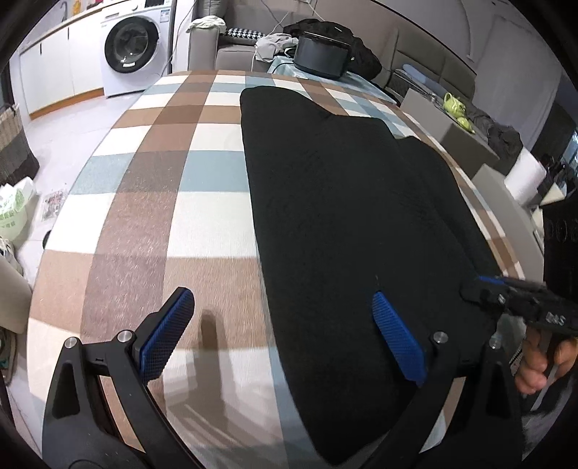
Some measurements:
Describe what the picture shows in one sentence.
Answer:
A robotic gripper with blue-padded fingers is over a table with a checked covering, where a piece of black fabric is spread out and hangs toward the near edge, with a washing machine and household clutter in the background.
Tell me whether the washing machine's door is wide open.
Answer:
No, it's closed.
Estimate the distance from the camera to the checked table located at [152, 188]. Write numbers in words.
Answer:
eighteen centimetres
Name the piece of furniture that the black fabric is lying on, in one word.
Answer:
Table
